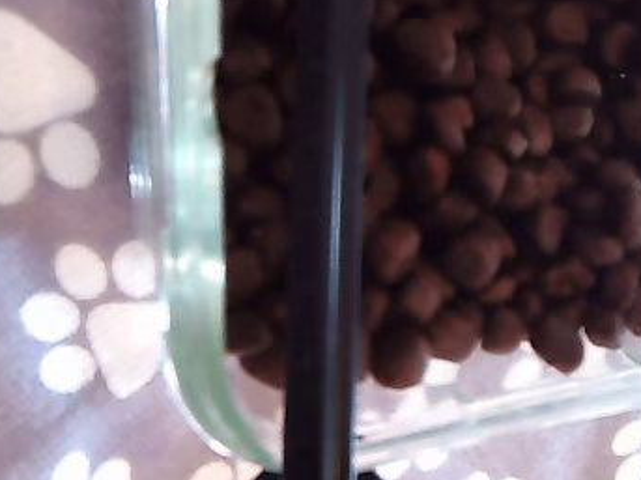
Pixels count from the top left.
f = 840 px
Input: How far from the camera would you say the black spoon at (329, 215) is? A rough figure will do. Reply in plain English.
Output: About 10 centimetres from the camera.
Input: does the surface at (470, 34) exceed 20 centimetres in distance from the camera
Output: Nope.
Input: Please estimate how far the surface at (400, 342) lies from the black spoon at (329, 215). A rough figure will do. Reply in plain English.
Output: Looks like 4 centimetres.
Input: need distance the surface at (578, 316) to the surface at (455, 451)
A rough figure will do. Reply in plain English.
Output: I get 8 centimetres.
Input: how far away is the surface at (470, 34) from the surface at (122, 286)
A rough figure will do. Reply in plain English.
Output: Straight line: 8 centimetres.
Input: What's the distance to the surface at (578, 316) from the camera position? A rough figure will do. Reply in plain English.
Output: Roughly 14 centimetres.
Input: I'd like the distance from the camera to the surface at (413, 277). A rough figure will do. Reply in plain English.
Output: Its depth is about 13 centimetres.
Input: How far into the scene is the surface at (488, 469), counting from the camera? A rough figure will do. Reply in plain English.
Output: About 22 centimetres from the camera.
